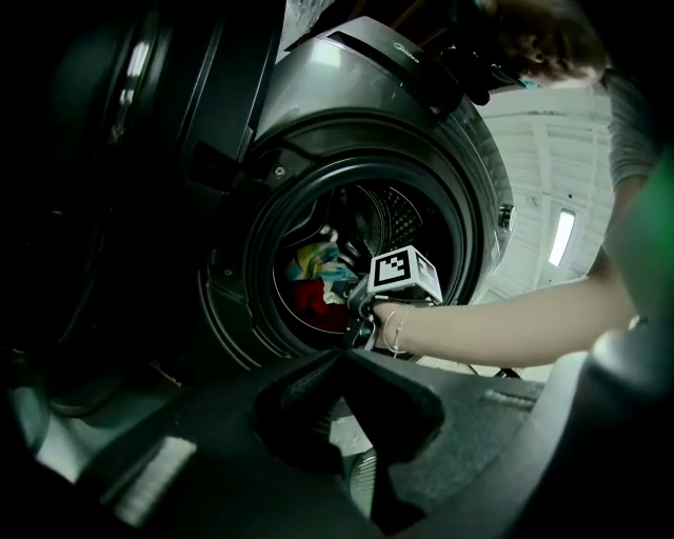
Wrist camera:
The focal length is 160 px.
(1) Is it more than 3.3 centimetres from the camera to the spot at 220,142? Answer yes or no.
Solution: Yes.
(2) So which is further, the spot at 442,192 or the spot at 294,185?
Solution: The spot at 442,192 is farther.
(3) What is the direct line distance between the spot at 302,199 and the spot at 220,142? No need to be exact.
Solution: Best guess: 10 centimetres.
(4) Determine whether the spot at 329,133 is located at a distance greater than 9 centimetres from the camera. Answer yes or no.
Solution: Yes.
